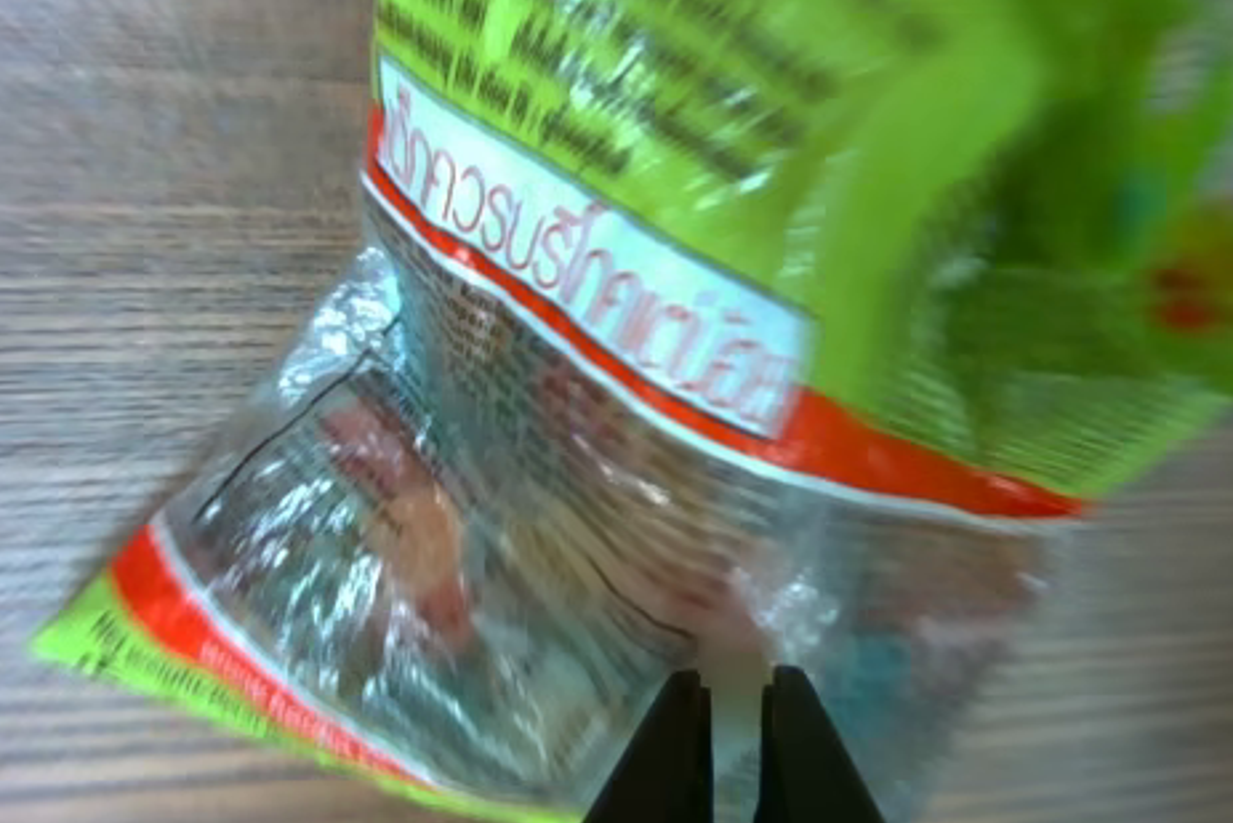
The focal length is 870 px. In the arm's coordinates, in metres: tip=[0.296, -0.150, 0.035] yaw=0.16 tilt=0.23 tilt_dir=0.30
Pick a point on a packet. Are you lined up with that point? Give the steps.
Packet: pixel (547, 510)
Where the gripper would land: (688, 565)
Error right in the image ~ -0.019 m
Error up in the image ~ 0.009 m
Image right, in the arm's axes = (cos(yaw), sin(yaw)) = (cos(0.16), sin(0.16)) = (0.987, 0.159)
Image up, in the arm's axes = (-sin(yaw), cos(yaw)) = (-0.159, 0.987)
Move = error right * image right + error up * image up = -0.019 * (0.987, 0.159) + 0.009 * (-0.159, 0.987) = (-0.020, 0.006) m
Goal = tip + move = (0.296, -0.150) + (-0.020, 0.006) = (0.276, -0.144) m
Distance to move = sqrt((-0.020)**2 + 0.006**2) = 0.021 m
Lined up (within 0.02 m)? 0.021 >= 0.02, so no
